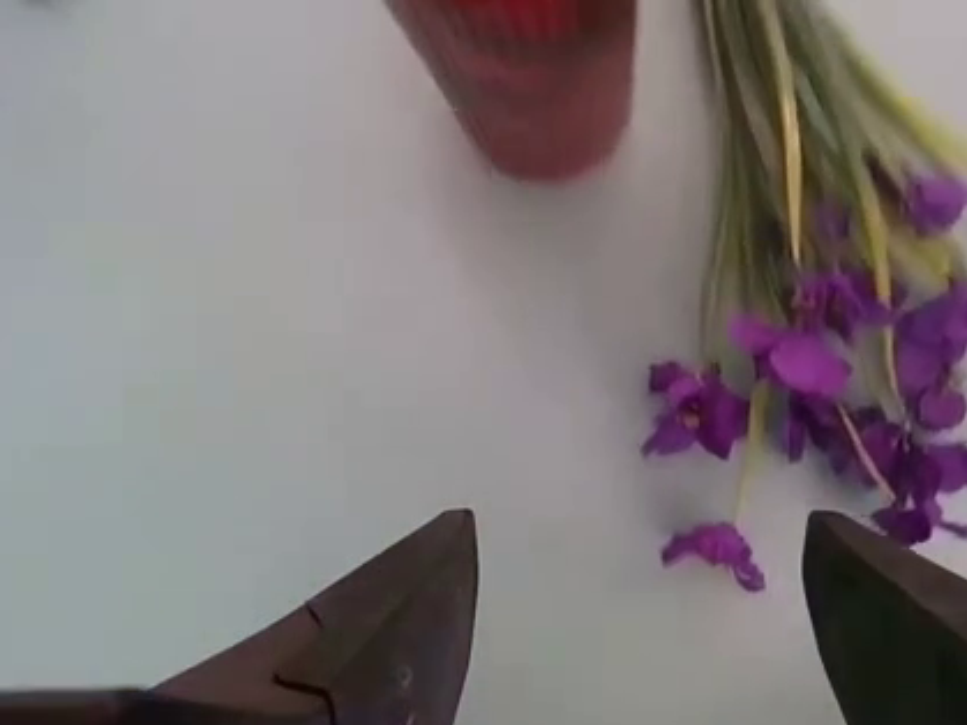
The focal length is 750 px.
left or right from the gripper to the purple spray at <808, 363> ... right
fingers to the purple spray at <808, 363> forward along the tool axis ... 9.0 cm
